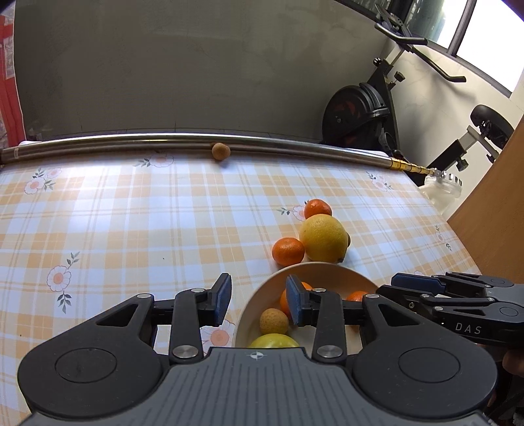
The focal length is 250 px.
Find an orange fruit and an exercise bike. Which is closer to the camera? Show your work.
Orange fruit: at (288, 250), depth ≈ 25.9 cm
Exercise bike: at (359, 119), depth ≈ 109.9 cm
Depths: 25.9 < 109.9
Answer: orange fruit
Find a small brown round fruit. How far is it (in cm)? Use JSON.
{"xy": [273, 320], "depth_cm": 20.1}
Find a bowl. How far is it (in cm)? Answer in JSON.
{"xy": [333, 277], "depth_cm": 25.7}
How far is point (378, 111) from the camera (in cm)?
99.0
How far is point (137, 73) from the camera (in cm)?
98.4
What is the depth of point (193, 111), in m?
1.27
